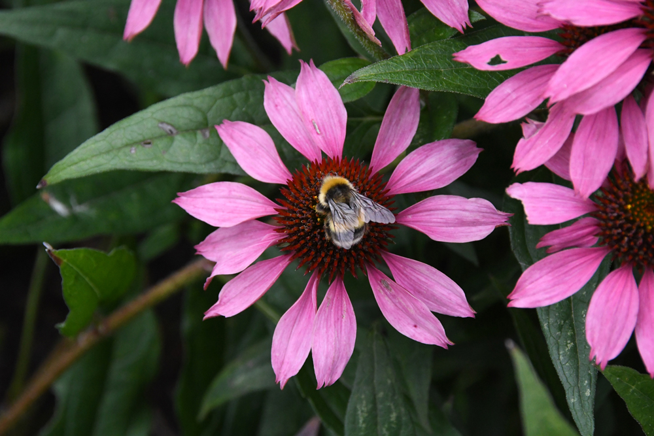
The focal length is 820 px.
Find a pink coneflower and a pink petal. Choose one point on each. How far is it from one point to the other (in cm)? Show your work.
Pink coneflower: at (308, 232), depth: about 24.2 cm
Pink petal: at (453, 218), depth: about 22.5 cm
Gap across the image: about 4.0 cm
Depth gap = 24.2 - 22.5 = 1.7 cm
Total distance = sqrt(gap across the image^2 + depth gap^2) = sqrt(4.0^2 + 1.7^2) = 4.3 cm
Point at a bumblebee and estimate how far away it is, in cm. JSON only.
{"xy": [348, 212], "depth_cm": 22.6}
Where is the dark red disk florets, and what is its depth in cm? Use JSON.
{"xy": [312, 223], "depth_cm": 24.1}
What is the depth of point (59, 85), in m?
0.345
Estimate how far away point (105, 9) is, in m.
0.302
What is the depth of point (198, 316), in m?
0.328
